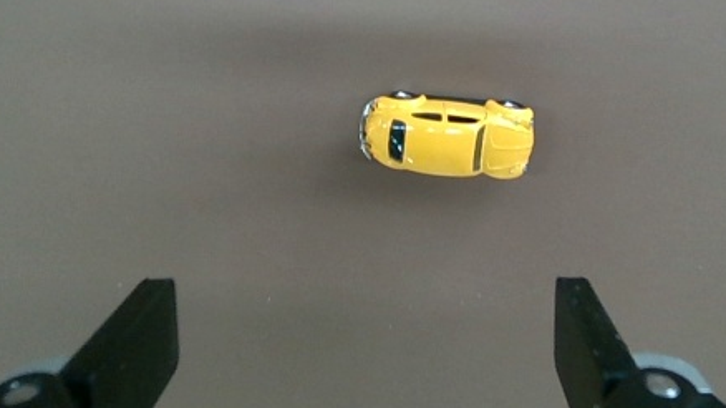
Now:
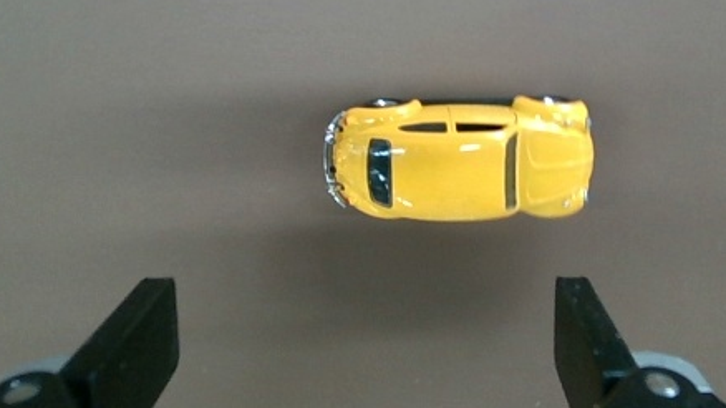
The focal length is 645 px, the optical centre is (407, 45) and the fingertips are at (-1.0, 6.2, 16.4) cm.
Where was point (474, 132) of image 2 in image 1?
[458, 122]
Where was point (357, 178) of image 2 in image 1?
[381, 142]
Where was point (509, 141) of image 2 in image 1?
[479, 130]
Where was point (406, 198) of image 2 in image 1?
[411, 157]
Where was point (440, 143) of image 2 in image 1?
[436, 127]
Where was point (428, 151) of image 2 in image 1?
[428, 131]
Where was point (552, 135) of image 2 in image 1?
[508, 128]
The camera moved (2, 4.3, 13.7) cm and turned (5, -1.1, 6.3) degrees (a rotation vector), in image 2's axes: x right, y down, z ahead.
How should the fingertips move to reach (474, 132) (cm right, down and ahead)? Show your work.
Match in image 1: (458, 122)
Lens distortion: small
Without the rotation = (458, 122) rotated by (-5, 1.1, -6.3) degrees = (483, 173)
Parallax in y = 173 - 132 = 41 px
Pixels from centre = 173 - 45 = 128 px
Depth = (focal length * move down - pixels from centre * move ahead) / parallax = (645 * 4.3 - 128 * 13.7) / 41 = (2773.5 - 1753.6) / 41 = 1019.9 / 41 = 24.9 cm
Right of the camera = (x - centre x) * depth / focal length = (474 - 407) * 24.9 / 645 = 2.6 cm
Down from the camera = (y - centre y) * depth / focal length = (132 - 45) * 24.9 / 645 = 3.4 cm
Offset = (right, down, depth) - fingertips = (2.6, 3.4, 24.9) - (-1.0, 6.2, 16.4) = (3.6, -2.8, 8.5) cm
If I closed now, would that point be between the fingertips? no
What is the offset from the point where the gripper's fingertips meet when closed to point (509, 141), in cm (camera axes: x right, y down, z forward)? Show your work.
Match in image 1: (479, 130)
Lens distortion: small
Without the rotation = (479, 130) rotated by (-5, 1.1, -6.3) degrees = (505, 179)
Parallax in y = 179 - 141 = 38 px
Pixels from centre = 179 - 45 = 134 px
Depth = (focal length * move down - pixels from centre * move ahead) / parallax = (645 * 4.3 - 134 * 13.7) / 38 = (2773.5 - 1835.8) / 38 = 937.7 / 38 = 24.7 cm
Right of the camera = (x - centre x) * depth / focal length = (509 - 407) * 24.7 / 645 = 3.9 cm
Down from the camera = (y - centre y) * depth / focal length = (141 - 45) * 24.7 / 645 = 3.7 cm
Offset = (right, down, depth) - fingertips = (3.9, 3.7, 24.7) - (-1.0, 6.2, 16.4) = (4.9, -2.5, 8.3) cm
If I closed now, would that point be between the fingertips? no
